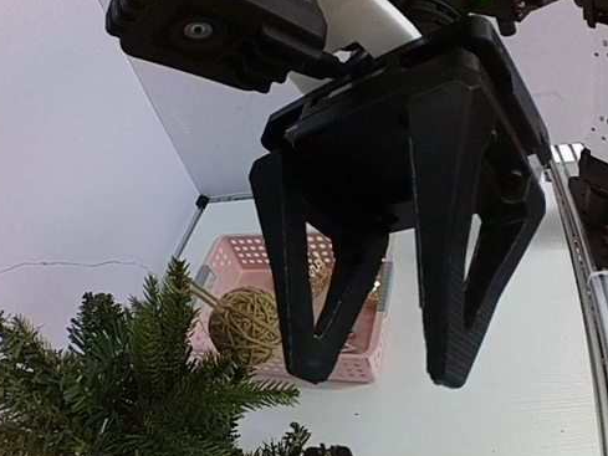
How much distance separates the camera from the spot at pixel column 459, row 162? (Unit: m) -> Maybe 0.099 meters.
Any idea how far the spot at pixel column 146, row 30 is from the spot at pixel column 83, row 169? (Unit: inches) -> Approximately 25.3 inches.
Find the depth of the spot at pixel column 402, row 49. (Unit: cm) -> It's about 12.9 centimeters away.
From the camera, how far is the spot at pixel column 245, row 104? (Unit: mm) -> 765 millimeters, roughly.
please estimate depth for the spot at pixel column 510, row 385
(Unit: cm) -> Roughly 44.8 centimeters.
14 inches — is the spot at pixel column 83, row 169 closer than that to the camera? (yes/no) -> No.
